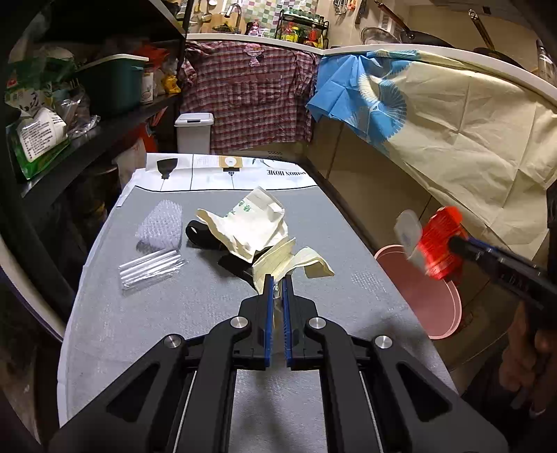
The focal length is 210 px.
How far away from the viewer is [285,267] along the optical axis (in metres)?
0.133

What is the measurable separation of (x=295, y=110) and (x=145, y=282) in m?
1.205

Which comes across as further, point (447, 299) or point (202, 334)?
point (447, 299)

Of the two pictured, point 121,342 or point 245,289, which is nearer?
point 121,342

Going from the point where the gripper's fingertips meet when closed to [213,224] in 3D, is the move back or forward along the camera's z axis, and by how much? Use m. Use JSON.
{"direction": "forward", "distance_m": 0.125}

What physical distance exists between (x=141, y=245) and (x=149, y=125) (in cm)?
73.5

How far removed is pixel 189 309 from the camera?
22.3 cm

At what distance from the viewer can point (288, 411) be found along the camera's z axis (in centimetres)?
14.9

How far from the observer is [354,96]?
0.722 metres

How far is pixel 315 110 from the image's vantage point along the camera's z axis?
3.089 ft

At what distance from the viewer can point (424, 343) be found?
20.6 centimetres

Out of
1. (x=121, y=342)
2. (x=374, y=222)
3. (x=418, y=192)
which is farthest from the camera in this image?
(x=374, y=222)

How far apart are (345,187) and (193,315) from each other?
2.916 ft

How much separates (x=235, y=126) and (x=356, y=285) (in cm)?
113.9

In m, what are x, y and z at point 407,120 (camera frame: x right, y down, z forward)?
(0.390, -0.325, 0.508)

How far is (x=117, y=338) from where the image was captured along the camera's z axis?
16.3 cm

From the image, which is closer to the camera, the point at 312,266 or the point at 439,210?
the point at 312,266

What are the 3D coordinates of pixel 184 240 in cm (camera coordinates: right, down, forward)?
(-14.6, 2.1, 30.7)

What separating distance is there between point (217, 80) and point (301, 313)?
1240mm

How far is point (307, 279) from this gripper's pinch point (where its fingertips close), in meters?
0.170

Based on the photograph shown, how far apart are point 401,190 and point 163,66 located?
1249 mm

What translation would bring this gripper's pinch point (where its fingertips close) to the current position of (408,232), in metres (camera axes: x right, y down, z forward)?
(0.108, -0.031, 0.024)

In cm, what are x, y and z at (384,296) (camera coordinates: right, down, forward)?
(15.2, 9.9, 27.2)

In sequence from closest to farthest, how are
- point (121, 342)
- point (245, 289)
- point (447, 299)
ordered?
point (121, 342), point (245, 289), point (447, 299)

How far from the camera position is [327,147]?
107.3 cm

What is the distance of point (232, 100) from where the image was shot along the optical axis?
103.5 centimetres

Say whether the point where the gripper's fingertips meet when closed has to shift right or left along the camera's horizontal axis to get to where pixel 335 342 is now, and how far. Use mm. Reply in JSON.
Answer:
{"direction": "right", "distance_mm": 20}
